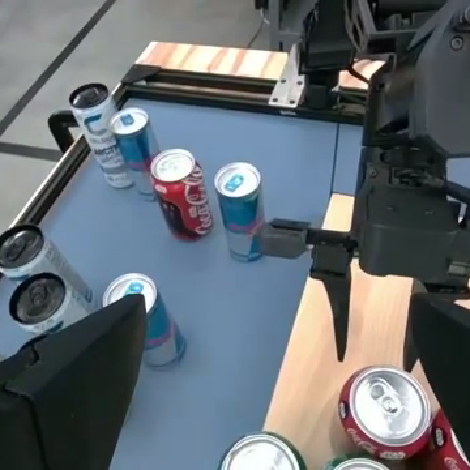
After rotating the image 180 degrees, would the blue-topped can seen at x=239, y=176 be shown higher than the Coke can seen at x=384, y=400? -> No
Starting above the Coke can seen at x=384, y=400, does the gripper need to move right in the image to reach the blue-topped can seen at x=239, y=176? -> No
Knock the red cola can seen at x=175, y=167 into the Coke can seen at x=384, y=400: which way does the Coke can seen at x=384, y=400 go on camera, right or left? -> Right
With scissors working up from the picture's bottom, which of the blue-topped can seen at x=239, y=176 or the Coke can seen at x=384, y=400 do they reach first? -> The Coke can
Assuming they are the same real size, which would fill more of this camera's frame, the Coke can seen at x=384, y=400 or the red cola can seen at x=175, y=167? -> The Coke can
